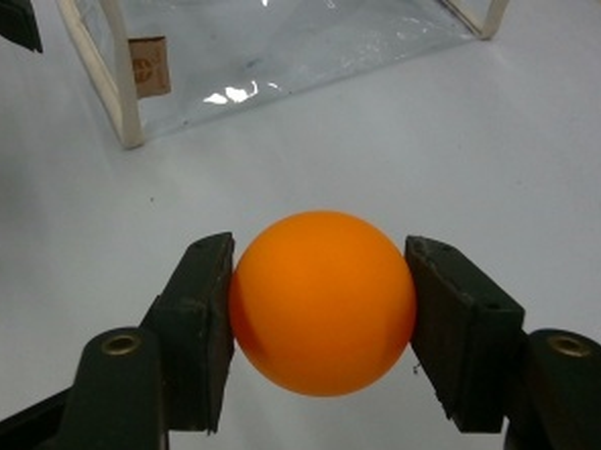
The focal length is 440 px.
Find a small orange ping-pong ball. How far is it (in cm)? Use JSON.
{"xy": [320, 290], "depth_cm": 7.9}
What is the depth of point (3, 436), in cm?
6.2
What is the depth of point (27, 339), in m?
0.18
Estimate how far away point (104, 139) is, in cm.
23.7
